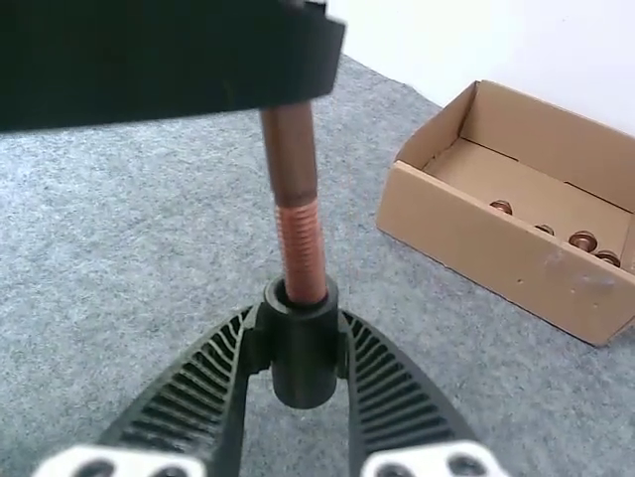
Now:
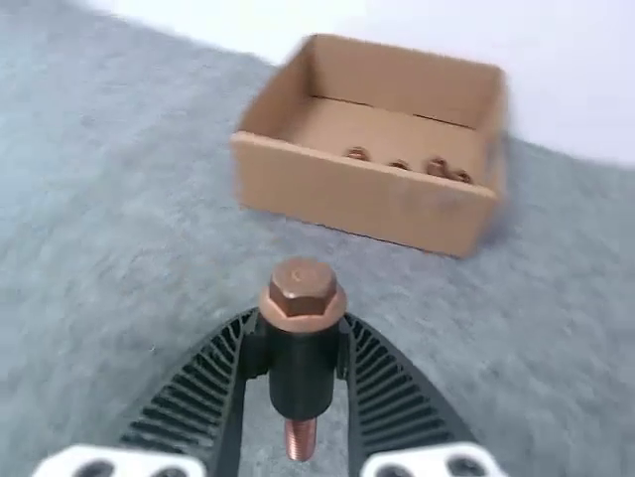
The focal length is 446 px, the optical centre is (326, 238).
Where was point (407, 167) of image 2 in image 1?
[554, 234]
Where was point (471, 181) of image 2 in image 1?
[622, 267]
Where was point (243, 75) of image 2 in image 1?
[400, 103]
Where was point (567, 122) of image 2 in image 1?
out of view
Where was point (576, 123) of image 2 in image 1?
out of view
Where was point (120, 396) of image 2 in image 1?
hidden
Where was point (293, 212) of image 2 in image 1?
[426, 248]
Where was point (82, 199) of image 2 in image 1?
[238, 184]
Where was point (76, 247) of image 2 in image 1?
[225, 227]
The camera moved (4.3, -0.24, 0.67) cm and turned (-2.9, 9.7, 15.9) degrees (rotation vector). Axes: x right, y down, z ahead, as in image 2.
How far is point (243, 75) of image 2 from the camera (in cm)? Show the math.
In image 1: (400, 103)
Lens distortion: small
Corrected for the turn = (400, 103) rotated by (2.9, -9.7, -15.9) degrees = (282, 74)
Parallax in x = 282 - 243 = 39 px
Pixels from centre = 282 - 326 = -44 px
Depth = (focal length * move right - pixels from centre * move ahead) / parallax = (446 * 4.3 - (-44) * 0.67) / 39 = (1917.8 - (-29.48)) / 39 = 1947.28 / 39 = 49.9 cm
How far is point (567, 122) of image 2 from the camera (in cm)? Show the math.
In image 1: out of view, so can't triangulate
Depth ~ 43.7 cm
